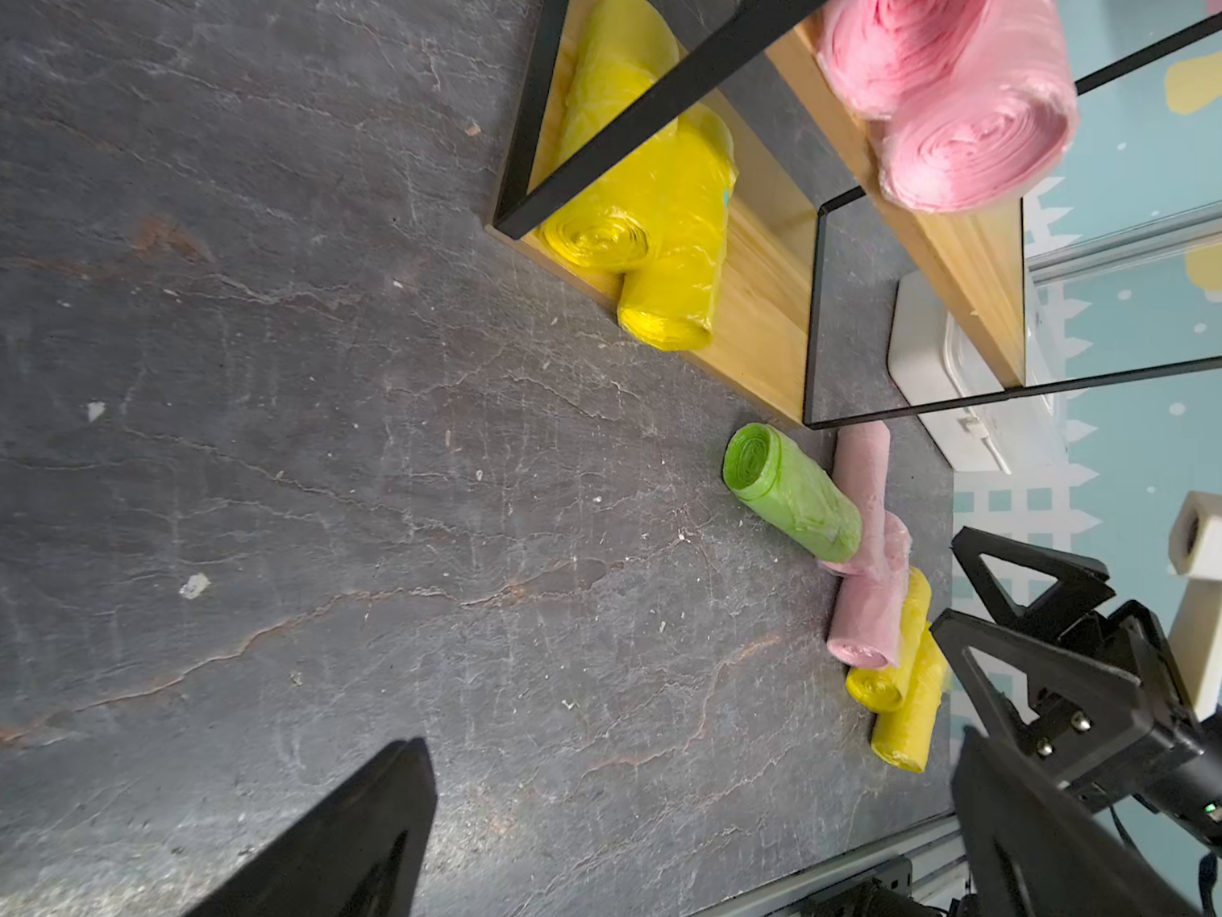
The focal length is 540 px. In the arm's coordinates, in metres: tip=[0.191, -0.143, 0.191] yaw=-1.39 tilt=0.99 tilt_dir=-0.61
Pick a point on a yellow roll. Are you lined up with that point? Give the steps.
Yellow roll: at (606, 230)
Where the gripper would land, going straight down: (359, 656)
Error right in the image ≈ 0.078 m
Error up in the image ≈ 0.185 m
Image right, in the arm's axes = (cos(yaw), sin(yaw)) = (cos(-1.39), sin(-1.39)) = (0.180, -0.984)
Image up, in the arm's axes = (-sin(yaw), cos(yaw)) = (0.984, 0.180)
Move = error right × image right + error up × image up = 0.078 × (0.180, -0.984) + 0.185 × (0.984, 0.180) = (0.196, -0.043) m
New position = tip + move = (0.191, -0.143) + (0.196, -0.043) = (0.387, -0.186) m
Distance to move = √(0.196² + (-0.043)²) = 0.201 m
Lined up (within 0.02 m)? 0.201 ≥ 0.02, so no
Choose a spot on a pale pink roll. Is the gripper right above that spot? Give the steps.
Pale pink roll: at (869, 602)
Where the gripper would land, going straight down: (359, 656)
Error right in the image ≈ 0.376 m
Error up in the image ≈ 0.003 m
Image right, in the arm's axes = (cos(yaw), sin(yaw)) = (cos(-1.39), sin(-1.39)) = (0.180, -0.984)
Image up, in the arm's axes = (-sin(yaw), cos(yaw)) = (0.984, 0.180)
Move = error right × image right + error up × image up = 0.376 × (0.180, -0.984) + 0.003 × (0.984, 0.180) = (0.071, -0.369) m
New position = tip + move = (0.191, -0.143) + (0.071, -0.369) = (0.262, -0.512) m
Distance to move = √(0.071² + (-0.369)²) = 0.376 m
Lined up (within 0.02 m)? 0.376 ≥ 0.02, so no
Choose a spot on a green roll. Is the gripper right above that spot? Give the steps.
Green roll: at (778, 481)
Where the gripper would land, going straight down: (359, 656)
Error right in the image ≈ 0.239 m
Error up in the image ≈ 0.085 m
Image right, in the arm's axes = (cos(yaw), sin(yaw)) = (cos(-1.39), sin(-1.39)) = (0.180, -0.984)
Image up, in the arm's axes = (-sin(yaw), cos(yaw)) = (0.984, 0.180)
Move = error right × image right + error up × image up = 0.239 × (0.180, -0.984) + 0.085 × (0.984, 0.180) = (0.127, -0.220) m
New position = tip + move = (0.191, -0.143) + (0.127, -0.220) = (0.318, -0.363) m
Distance to move = √(0.127² + (-0.220)²) = 0.254 m
Lined up (within 0.02 m)? 0.254 ≥ 0.02, so no
